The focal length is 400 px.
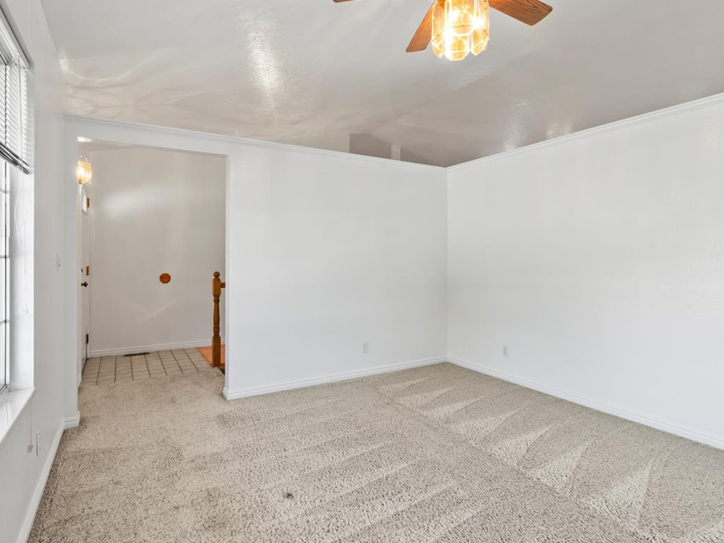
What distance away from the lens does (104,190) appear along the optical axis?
15.5 ft

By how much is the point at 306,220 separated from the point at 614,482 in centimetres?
290

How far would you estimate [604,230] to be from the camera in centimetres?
330

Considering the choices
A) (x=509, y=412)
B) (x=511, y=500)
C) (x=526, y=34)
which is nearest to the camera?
(x=511, y=500)

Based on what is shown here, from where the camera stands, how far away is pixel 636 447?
269cm

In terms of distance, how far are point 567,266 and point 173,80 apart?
3.59 m

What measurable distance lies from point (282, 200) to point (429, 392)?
7.21 feet

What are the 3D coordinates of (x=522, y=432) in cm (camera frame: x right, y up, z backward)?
(112, -113, -286)

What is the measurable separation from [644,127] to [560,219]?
0.87 metres

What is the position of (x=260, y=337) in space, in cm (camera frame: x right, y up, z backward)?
(-91, -59, -350)

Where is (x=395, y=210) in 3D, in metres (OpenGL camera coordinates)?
(0.34, 0.65, -4.25)

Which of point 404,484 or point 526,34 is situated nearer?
point 404,484

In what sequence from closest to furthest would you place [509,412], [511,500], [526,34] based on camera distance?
[511,500] → [526,34] → [509,412]

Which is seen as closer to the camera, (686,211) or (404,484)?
(404,484)

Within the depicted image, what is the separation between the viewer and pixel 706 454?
8.60ft

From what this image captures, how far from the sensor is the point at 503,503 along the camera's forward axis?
2028 mm

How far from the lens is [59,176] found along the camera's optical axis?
2510 millimetres

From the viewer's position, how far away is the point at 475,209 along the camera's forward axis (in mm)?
4340

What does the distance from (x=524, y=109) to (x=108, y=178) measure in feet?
15.7

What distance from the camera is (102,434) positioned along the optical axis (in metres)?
2.61

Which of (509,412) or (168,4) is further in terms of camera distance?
(509,412)

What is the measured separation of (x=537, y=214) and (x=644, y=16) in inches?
63.1

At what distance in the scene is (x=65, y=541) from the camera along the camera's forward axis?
1.61 metres
